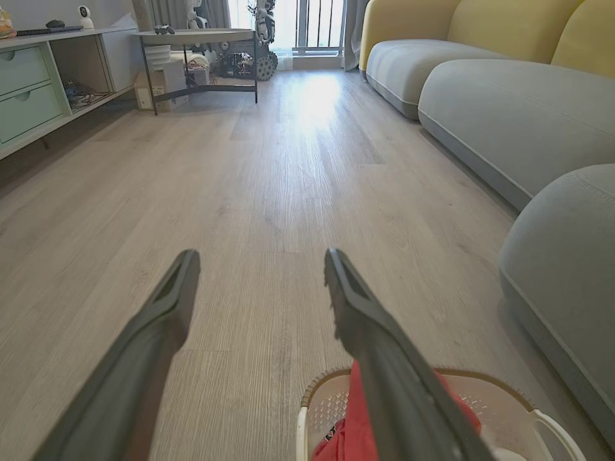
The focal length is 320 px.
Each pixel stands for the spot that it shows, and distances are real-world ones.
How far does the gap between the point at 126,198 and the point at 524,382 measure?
1239 millimetres

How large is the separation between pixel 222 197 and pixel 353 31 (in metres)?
3.107

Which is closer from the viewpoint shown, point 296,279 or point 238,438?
point 238,438

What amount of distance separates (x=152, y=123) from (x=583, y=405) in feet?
7.085

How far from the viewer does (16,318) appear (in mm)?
644

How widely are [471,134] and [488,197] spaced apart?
0.258 m

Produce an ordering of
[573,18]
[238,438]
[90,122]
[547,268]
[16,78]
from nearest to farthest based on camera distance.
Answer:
1. [238,438]
2. [547,268]
3. [16,78]
4. [573,18]
5. [90,122]

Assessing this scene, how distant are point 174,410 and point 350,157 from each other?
121.2 centimetres

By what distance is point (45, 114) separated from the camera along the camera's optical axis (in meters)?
1.228

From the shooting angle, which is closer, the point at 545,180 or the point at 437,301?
the point at 437,301

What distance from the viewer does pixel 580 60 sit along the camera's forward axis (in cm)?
143.2

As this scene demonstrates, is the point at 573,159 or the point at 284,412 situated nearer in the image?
the point at 284,412

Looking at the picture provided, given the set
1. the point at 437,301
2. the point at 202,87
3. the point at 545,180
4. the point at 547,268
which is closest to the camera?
the point at 547,268

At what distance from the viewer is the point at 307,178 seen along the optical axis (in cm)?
126.7

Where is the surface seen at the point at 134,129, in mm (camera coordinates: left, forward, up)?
(1049, 1767, 619)

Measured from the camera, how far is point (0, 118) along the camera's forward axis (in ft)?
3.298

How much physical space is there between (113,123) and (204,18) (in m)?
1.698

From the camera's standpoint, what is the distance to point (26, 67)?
109.3 centimetres

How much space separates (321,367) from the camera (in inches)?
23.93

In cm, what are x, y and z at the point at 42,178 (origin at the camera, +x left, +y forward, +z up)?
(115.1, 121.1, 22.4)

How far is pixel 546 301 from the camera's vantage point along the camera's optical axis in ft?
1.861

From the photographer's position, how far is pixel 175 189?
116.1cm

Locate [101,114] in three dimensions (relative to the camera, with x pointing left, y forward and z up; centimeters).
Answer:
(145.8, 202.0, 82.7)
